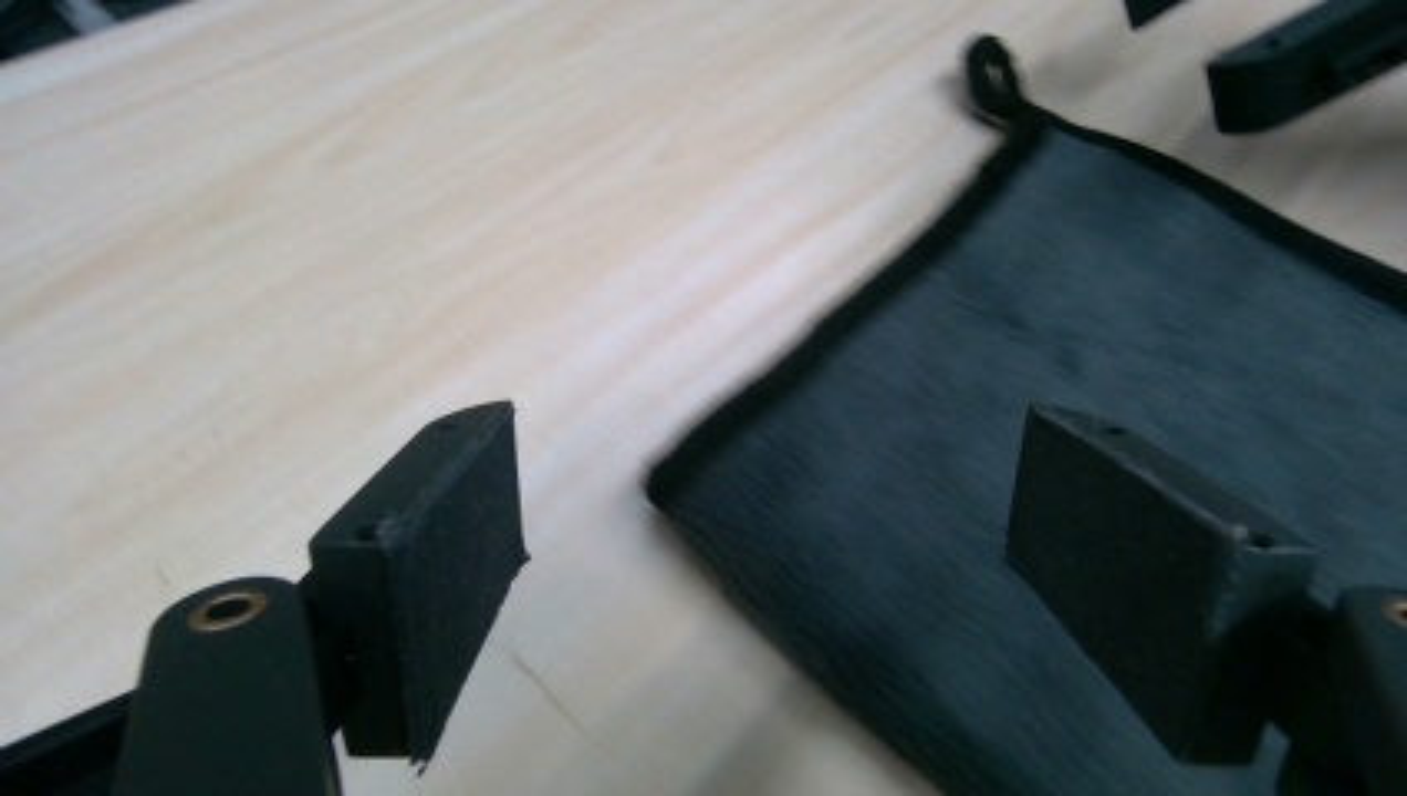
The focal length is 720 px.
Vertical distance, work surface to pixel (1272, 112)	0.046 m
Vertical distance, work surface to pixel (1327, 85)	0.053 m
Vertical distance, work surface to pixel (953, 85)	0.000 m
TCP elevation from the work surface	0.044 m
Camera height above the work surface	0.142 m
